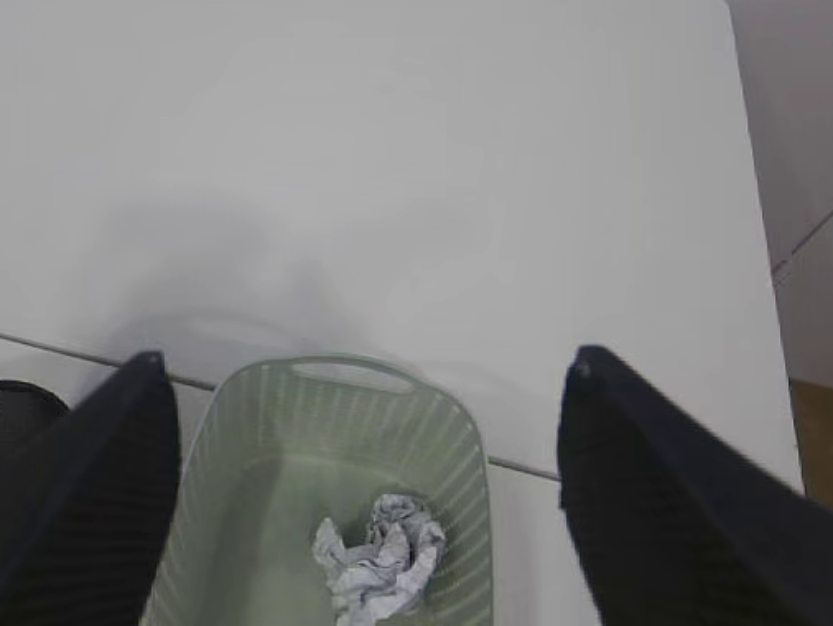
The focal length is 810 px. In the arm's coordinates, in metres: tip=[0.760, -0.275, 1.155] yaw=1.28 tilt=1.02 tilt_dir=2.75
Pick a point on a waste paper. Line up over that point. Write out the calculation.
Waste paper: pixel (379, 555)
Spot straight below the gripper: below the image
Offset right in the image: about 0.064 m
Offset up in the image: about 0.032 m
Image right, in the arm's axes = (cos(yaw), sin(yaw)) = (cos(1.28), sin(1.28)) = (0.287, 0.958)
Image up, in the arm's axes = (-sin(yaw), cos(yaw)) = (-0.958, 0.287)
Move = offset right * image right + offset up * image up = 0.064 * (0.287, 0.958) + 0.032 * (-0.958, 0.287) = (-0.012, 0.070) m
Goal = tip + move = (0.760, -0.275) + (-0.012, 0.070) = (0.748, -0.205) m
Distance to move = sqrt((-0.012)^2 + 0.070^2) = 0.071 m
Lined up before the move (within 0.02 m)? 0.071 >= 0.02, so no
